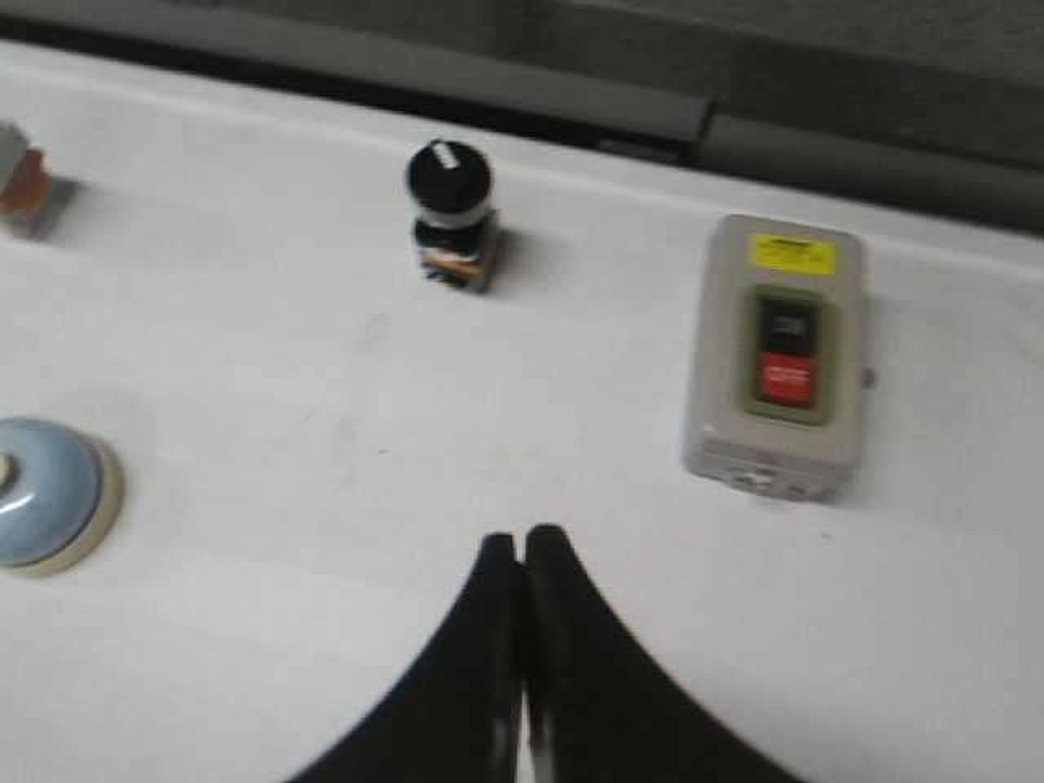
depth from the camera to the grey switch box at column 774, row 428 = 29.3 cm.
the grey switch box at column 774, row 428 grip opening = 6.1 cm.
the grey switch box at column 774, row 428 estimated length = 11.0 cm.
